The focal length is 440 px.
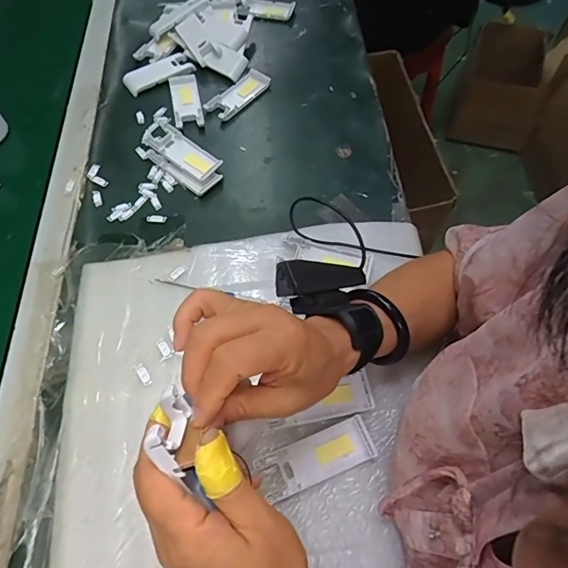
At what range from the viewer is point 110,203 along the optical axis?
54.2 centimetres

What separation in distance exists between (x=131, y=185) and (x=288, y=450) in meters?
0.378

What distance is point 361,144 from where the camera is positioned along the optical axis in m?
0.585

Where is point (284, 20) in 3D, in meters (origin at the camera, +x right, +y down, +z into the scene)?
(0.001, -0.435, 0.719)

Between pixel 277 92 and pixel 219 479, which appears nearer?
pixel 219 479

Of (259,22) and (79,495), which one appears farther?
(259,22)

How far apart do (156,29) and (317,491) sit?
69.7cm

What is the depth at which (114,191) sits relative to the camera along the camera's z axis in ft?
1.807

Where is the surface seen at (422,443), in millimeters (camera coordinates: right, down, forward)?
(104, 119, 327)

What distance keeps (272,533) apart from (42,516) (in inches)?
10.05

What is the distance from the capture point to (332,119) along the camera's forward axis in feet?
1.998

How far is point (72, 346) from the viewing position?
44.3 cm

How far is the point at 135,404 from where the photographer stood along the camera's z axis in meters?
0.411

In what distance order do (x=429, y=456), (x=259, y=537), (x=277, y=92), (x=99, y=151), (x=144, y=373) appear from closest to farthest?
(x=259, y=537), (x=429, y=456), (x=144, y=373), (x=99, y=151), (x=277, y=92)

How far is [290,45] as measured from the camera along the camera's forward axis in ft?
2.263

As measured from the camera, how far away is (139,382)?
0.420m

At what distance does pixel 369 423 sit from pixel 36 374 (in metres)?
0.330

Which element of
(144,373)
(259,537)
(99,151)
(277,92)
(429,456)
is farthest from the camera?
(277,92)

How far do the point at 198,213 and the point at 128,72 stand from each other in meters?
0.280

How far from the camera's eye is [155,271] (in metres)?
0.484

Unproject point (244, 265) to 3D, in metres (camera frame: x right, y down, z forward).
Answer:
(-0.045, -0.020, 0.489)

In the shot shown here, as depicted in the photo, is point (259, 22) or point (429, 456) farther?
point (259, 22)
